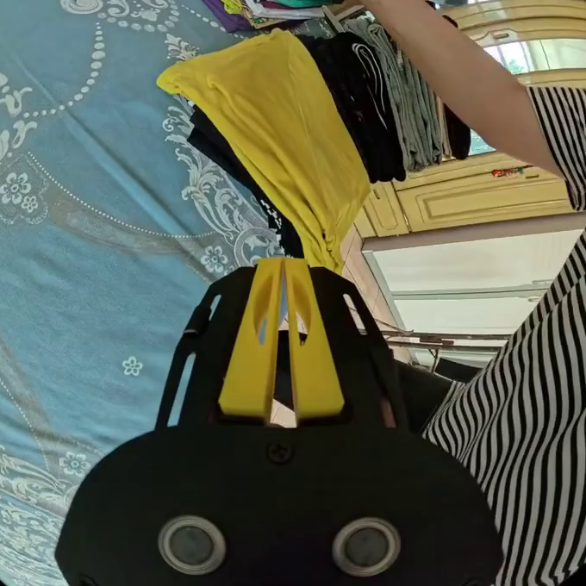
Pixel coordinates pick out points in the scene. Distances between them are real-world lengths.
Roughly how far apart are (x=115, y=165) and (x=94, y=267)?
130 millimetres

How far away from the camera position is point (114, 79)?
0.637 feet

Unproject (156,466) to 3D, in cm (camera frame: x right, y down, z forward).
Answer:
(-3.2, 4.3, 4.4)

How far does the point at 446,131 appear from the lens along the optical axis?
0.493 meters

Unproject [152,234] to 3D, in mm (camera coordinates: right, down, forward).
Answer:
(-172, -69, 260)

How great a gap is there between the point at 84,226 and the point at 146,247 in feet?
0.260

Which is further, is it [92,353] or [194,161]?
[194,161]

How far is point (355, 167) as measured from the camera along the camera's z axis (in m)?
0.570

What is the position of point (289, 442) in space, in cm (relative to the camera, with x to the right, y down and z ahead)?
(-0.1, 3.6, 5.3)

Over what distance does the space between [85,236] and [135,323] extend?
0.372 feet

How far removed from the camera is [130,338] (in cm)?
23.3

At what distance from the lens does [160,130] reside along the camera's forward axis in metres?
0.261

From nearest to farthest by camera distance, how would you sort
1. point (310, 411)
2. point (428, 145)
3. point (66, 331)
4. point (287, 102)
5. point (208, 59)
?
point (310, 411), point (66, 331), point (208, 59), point (287, 102), point (428, 145)

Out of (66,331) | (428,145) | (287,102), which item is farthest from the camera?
(428,145)

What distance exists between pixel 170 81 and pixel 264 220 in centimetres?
28.0

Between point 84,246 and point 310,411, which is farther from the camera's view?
point 84,246

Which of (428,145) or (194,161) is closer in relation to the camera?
(194,161)

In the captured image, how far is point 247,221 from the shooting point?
0.376 meters

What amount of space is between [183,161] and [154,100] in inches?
4.57

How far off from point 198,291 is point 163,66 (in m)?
0.385

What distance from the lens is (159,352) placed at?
257 millimetres

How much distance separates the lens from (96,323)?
0.204 metres

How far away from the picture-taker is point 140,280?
247 millimetres
